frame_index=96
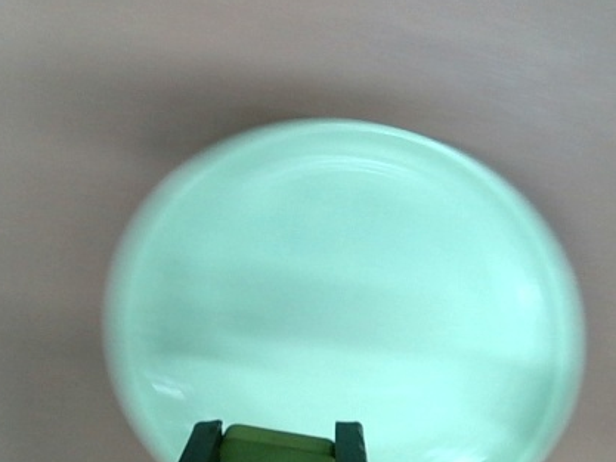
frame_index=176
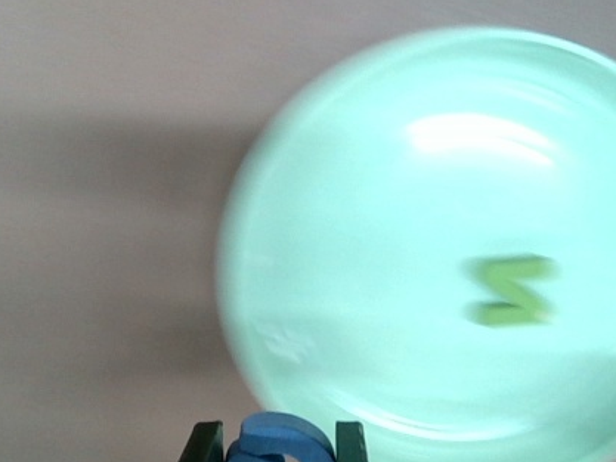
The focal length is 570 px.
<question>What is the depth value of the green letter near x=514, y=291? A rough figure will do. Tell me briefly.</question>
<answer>The depth is 242 mm.</answer>
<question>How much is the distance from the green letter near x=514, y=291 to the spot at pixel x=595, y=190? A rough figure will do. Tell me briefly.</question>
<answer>It's about 53 mm.</answer>
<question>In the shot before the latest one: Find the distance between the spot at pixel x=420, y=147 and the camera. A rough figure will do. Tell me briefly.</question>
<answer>The camera is 220 mm from the spot at pixel x=420, y=147.</answer>
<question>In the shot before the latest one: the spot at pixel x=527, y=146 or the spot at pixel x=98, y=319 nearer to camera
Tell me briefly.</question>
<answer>That's the spot at pixel x=527, y=146.</answer>
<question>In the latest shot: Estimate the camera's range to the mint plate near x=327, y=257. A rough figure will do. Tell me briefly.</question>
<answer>Its depth is about 249 mm.</answer>
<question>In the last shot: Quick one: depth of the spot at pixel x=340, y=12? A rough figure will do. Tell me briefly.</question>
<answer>It's roughly 233 mm from the lens.</answer>
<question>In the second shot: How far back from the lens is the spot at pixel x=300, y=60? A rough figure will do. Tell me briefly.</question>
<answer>Estimated at 238 mm.</answer>
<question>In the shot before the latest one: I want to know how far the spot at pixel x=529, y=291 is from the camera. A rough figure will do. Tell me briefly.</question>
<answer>Roughly 241 mm from the viewpoint.</answer>
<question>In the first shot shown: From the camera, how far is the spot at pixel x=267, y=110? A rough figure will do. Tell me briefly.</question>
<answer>The spot at pixel x=267, y=110 sits about 247 mm away.</answer>
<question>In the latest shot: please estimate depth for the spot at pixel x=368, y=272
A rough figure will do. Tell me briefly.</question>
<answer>250 mm or so.</answer>
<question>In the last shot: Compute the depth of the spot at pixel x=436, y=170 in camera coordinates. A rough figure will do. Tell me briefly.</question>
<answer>It's 240 mm away.</answer>
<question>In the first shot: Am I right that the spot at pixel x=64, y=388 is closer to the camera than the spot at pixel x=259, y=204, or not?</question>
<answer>No.</answer>
